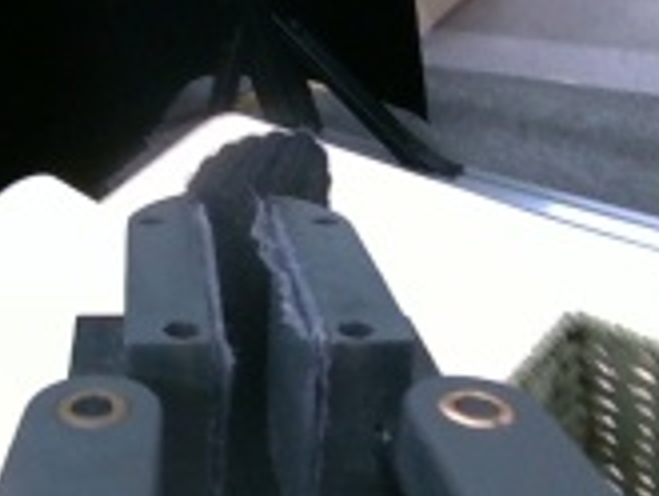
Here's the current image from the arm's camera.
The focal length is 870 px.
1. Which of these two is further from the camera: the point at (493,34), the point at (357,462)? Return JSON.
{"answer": "point at (493,34)"}
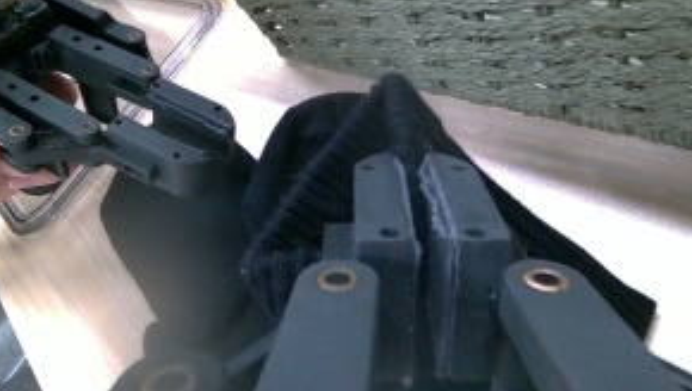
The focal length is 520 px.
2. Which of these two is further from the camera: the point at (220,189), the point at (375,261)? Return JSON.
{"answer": "point at (220,189)"}
